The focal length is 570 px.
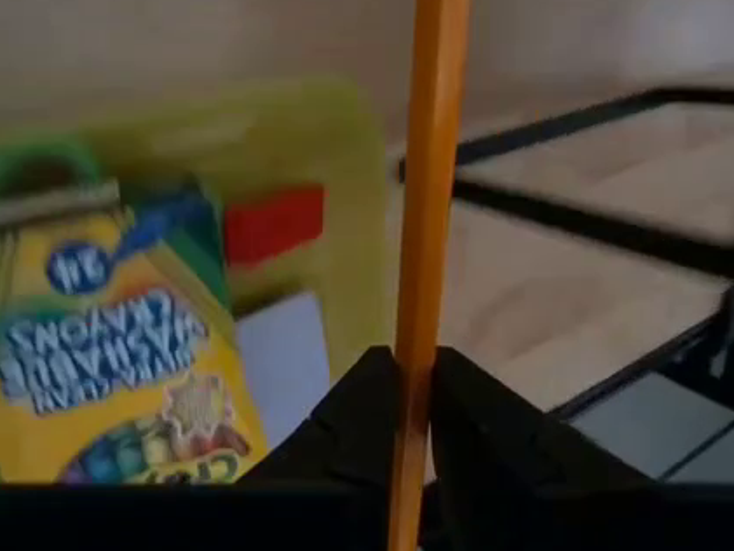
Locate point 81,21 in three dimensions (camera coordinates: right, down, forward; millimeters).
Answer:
(-84, -74, 163)

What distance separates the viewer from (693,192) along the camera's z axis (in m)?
0.375

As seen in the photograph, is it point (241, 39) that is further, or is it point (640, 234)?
point (241, 39)

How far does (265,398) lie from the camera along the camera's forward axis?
22.1cm

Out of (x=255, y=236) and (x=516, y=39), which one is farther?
(x=516, y=39)

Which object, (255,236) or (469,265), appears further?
(469,265)

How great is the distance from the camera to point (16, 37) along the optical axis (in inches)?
6.18

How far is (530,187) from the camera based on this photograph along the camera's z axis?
0.954 feet

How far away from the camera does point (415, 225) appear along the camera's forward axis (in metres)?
0.088

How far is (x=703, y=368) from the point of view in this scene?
67.6cm

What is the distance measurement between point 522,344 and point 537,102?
0.133m

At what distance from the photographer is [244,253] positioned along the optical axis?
0.631 feet

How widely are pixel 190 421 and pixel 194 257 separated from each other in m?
0.053

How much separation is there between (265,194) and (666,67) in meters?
0.254

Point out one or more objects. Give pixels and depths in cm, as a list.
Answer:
- yellow-and-green crayon box (105, 353): 15.4 cm
- long orange pencil (424, 222): 8.6 cm

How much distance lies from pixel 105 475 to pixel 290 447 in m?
0.124

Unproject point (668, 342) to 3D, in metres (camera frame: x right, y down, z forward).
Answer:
(0.223, 0.050, 0.417)

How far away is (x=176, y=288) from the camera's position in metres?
0.156
